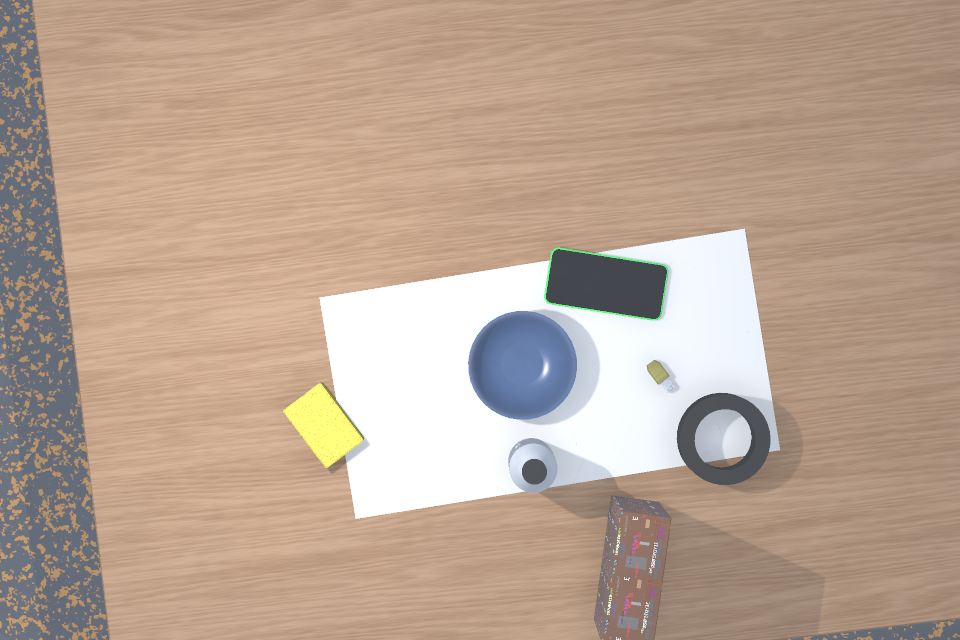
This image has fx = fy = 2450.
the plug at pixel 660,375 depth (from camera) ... 3.09 metres
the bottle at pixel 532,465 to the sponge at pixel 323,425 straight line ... 0.30 metres
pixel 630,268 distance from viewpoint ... 3.09 metres
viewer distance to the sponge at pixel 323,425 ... 3.07 metres
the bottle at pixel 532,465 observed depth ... 2.93 metres
